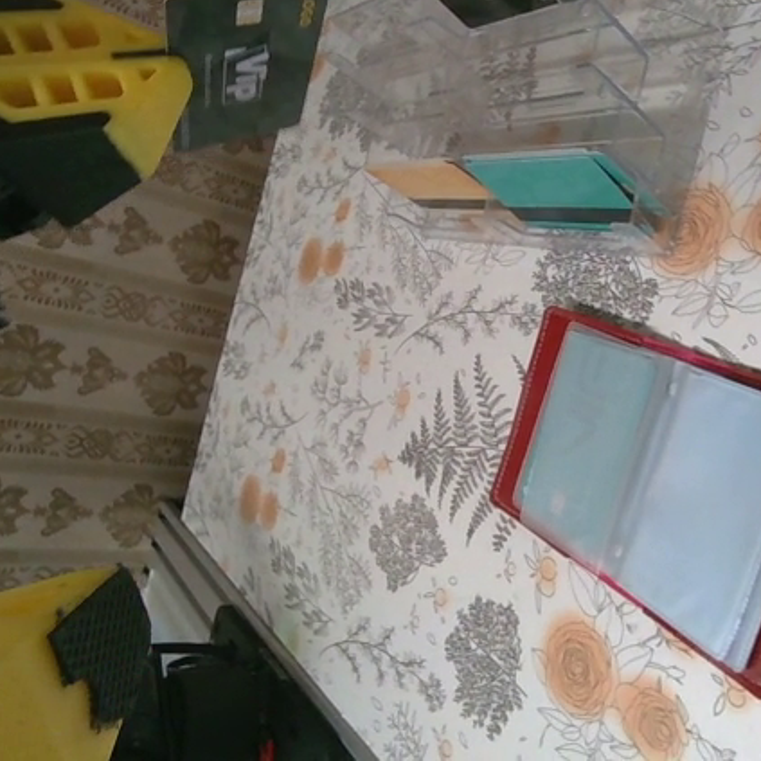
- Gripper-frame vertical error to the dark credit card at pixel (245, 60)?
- Up: 5 cm
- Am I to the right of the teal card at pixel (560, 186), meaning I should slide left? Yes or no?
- No
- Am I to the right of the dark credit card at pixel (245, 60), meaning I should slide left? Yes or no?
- Yes
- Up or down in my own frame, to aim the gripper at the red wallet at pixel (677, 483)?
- Down
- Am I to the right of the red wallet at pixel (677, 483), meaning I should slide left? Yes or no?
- No
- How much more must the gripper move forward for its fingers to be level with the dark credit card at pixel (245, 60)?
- 19 cm
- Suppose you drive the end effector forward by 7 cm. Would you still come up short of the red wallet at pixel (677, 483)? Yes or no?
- Yes
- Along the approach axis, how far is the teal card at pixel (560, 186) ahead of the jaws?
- 24 cm
